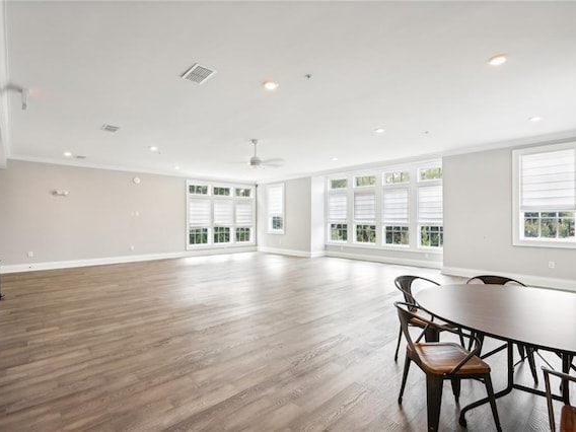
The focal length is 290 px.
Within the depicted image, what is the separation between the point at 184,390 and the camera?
2.27 metres

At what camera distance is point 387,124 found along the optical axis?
4.85 m

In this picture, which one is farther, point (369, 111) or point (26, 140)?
point (26, 140)

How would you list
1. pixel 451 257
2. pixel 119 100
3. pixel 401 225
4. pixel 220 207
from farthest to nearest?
pixel 220 207 > pixel 401 225 > pixel 451 257 > pixel 119 100

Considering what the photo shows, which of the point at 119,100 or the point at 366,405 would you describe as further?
the point at 119,100

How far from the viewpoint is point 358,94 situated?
3677mm

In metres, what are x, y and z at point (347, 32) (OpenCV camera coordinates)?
(0.50, -1.54, 2.46)

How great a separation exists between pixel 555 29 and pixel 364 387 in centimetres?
332

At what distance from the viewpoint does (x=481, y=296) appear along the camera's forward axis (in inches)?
88.7

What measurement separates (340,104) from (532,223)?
15.5ft

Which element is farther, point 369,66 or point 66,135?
point 66,135

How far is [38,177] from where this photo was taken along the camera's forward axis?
24.2 ft

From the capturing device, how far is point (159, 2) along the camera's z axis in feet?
6.92

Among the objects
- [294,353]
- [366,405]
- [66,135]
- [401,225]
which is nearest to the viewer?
[366,405]

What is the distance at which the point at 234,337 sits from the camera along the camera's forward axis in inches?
130

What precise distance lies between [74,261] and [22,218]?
5.02ft

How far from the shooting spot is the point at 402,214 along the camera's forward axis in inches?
324

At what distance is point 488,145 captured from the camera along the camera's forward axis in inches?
241

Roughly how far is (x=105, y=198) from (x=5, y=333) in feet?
18.6

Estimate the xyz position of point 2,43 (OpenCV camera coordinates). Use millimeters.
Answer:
(-2433, -1476, 2510)

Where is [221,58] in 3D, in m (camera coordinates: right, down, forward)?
(-0.64, -1.54, 2.86)

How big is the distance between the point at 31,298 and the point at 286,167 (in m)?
6.55

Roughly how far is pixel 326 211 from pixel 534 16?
8.14 metres
